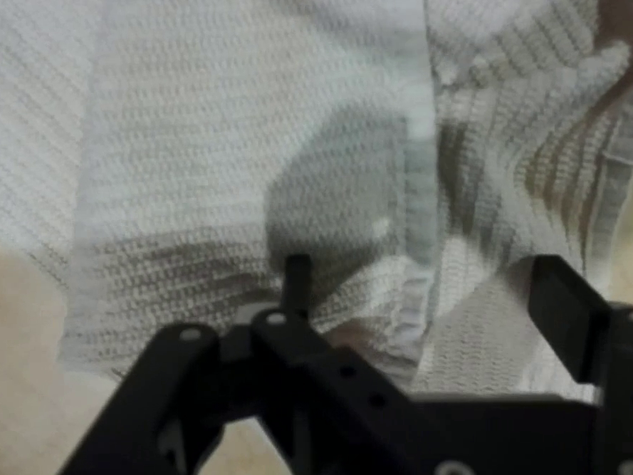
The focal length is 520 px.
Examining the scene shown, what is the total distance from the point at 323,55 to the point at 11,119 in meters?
0.10

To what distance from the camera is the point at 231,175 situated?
16.0 cm

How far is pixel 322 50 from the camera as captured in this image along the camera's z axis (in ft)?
0.51

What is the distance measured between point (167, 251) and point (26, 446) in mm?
128

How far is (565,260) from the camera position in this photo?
15.4cm

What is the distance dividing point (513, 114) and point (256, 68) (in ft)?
0.25

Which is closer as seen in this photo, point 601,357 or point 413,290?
point 601,357

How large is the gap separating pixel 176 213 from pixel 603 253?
137 millimetres

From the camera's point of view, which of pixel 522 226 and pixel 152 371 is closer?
pixel 152 371

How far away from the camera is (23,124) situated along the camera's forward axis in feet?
0.56

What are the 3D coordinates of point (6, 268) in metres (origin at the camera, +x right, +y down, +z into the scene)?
(-0.115, 0.011, 0.197)

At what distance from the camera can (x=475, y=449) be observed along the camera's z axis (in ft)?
0.26

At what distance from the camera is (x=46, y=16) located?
16.3 centimetres

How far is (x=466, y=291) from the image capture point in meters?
0.17

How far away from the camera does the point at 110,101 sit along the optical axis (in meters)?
0.15

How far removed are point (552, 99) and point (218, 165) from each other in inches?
3.89

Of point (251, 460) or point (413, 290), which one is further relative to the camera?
point (251, 460)

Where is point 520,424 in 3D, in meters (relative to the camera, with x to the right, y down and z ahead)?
(0.035, 0.032, 0.089)

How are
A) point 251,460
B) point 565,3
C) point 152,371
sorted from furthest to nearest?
point 251,460
point 565,3
point 152,371

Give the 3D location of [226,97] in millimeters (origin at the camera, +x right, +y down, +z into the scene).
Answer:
(-27, -42, 157)

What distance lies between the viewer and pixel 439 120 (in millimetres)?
153

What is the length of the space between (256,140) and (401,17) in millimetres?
55

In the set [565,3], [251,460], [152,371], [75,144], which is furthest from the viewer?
[251,460]
